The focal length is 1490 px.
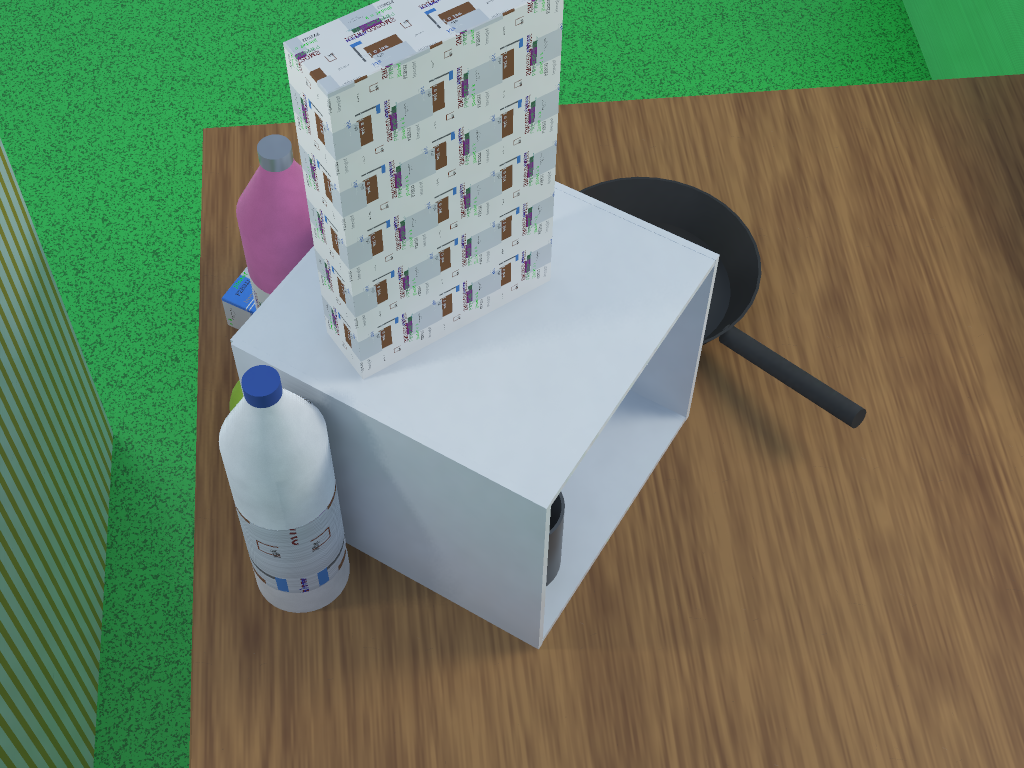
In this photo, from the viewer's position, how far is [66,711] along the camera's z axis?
183.3 cm

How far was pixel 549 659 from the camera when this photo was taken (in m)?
1.359

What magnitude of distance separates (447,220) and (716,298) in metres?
0.532

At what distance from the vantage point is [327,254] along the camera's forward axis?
3.741ft

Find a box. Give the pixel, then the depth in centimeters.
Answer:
(427, 164), 107.5 centimeters

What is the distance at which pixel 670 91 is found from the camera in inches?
105.47

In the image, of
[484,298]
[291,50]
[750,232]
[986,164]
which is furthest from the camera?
[986,164]

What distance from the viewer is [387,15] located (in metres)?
1.006

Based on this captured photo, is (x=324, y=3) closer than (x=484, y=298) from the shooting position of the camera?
No

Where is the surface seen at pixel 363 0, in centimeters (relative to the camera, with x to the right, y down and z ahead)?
(-27.9, -72.1, 281.0)

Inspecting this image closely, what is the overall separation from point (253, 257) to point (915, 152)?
2.639 ft

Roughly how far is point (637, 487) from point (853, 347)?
295 mm

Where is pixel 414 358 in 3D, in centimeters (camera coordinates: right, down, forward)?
(-8.1, -2.1, 123.9)

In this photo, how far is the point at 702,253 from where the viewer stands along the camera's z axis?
4.286 ft

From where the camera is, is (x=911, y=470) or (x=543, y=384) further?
(x=911, y=470)

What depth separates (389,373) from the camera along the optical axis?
1.230 metres

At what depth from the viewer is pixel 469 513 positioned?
123.6 centimetres

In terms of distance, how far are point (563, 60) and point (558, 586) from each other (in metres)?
1.541
